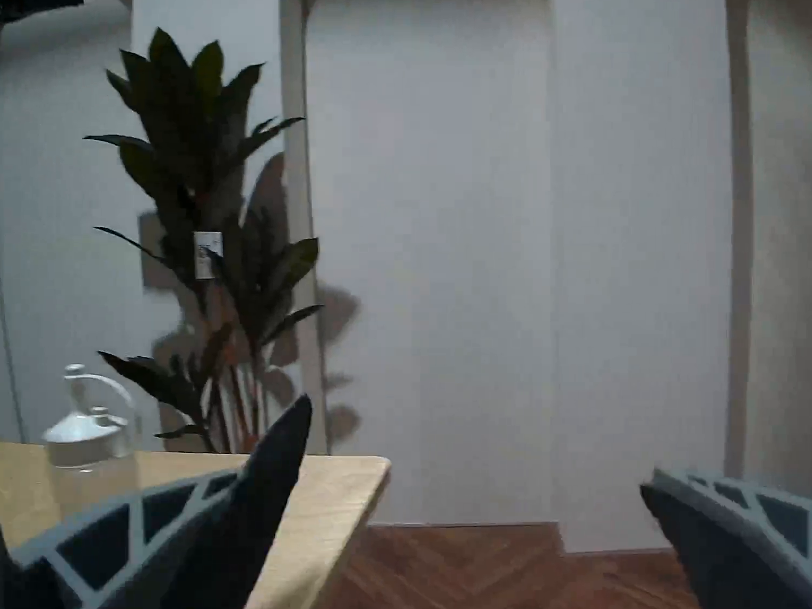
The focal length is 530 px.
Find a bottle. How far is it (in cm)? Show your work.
Location: (88, 446)
Opposite edges: (44, 443), (134, 438)
Size in the image = √((134 - 44)² + (443 - 438)²) = 90 px
Actual size ≈ 5.0 cm
Distance from the camera = focal length · actual size / size in the image = 530 · 5.0 / 90 = 29.4 cm
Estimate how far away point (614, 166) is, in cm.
148.2
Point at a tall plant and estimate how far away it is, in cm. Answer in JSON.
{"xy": [189, 162], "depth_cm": 128.4}
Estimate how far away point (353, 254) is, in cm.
174.3
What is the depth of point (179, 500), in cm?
8.2
